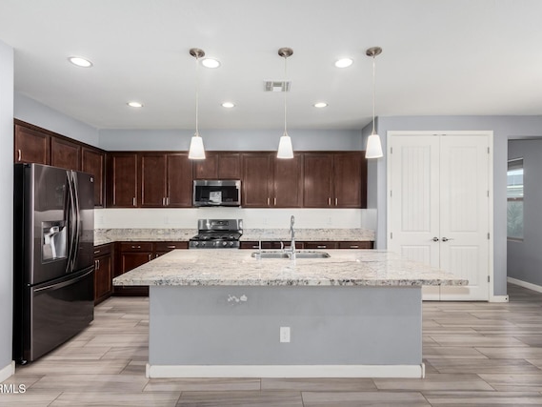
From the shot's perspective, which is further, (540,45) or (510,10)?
(540,45)

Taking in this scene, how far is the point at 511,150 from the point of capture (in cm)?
603

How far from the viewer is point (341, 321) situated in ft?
8.68

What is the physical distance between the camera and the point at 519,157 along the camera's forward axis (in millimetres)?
5823

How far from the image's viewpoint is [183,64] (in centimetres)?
302

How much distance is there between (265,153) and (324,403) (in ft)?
12.4

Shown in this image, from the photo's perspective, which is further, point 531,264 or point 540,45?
point 531,264

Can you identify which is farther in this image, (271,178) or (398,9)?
(271,178)

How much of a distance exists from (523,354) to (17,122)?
506cm

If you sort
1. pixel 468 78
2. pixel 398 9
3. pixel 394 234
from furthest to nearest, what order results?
pixel 394 234 → pixel 468 78 → pixel 398 9

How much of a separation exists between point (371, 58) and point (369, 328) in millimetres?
2230

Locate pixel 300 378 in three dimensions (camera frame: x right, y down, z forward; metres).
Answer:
(0.22, 1.35, 2.63)

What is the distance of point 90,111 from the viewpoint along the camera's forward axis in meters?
4.54

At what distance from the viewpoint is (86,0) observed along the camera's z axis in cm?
209

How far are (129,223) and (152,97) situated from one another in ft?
8.09

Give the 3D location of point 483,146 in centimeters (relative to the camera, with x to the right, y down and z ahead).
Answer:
(296, -80, 482)

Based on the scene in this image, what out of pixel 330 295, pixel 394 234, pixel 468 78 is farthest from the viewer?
pixel 394 234

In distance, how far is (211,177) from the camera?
17.7ft

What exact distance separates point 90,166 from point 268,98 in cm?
274

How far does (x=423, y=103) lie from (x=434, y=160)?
96 cm

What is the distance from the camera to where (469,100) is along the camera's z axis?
4.14m

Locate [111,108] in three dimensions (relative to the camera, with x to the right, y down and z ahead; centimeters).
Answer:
(-206, -123, 436)

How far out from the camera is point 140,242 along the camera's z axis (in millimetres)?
5066
